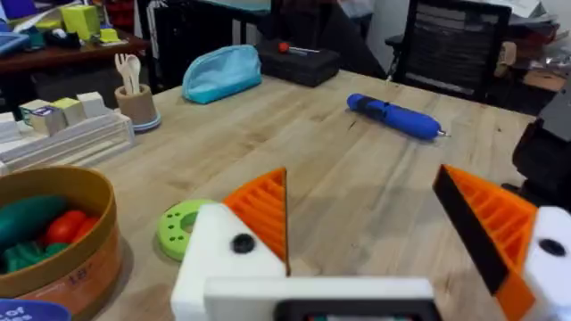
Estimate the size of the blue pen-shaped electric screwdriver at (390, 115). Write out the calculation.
Actual size ≈ 21.3 cm
Opposite edges: (347, 101), (445, 134)
Apparent size = sqrt((445 - 347)^2 + (134 - 101)^2) = 103 px
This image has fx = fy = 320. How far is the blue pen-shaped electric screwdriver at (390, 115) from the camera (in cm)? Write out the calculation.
Distance from the camera = focal length * actual size / apparent size = 320 * 21.3 / 103 = 66.2 cm
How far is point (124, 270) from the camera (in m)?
0.34
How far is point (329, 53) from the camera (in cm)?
90.1
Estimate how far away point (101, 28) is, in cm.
145.8
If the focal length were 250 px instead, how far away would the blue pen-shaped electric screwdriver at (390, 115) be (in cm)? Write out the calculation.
Distance from the camera = focal length * actual size / apparent size = 250 * 21.3 / 103 = 51.7 cm
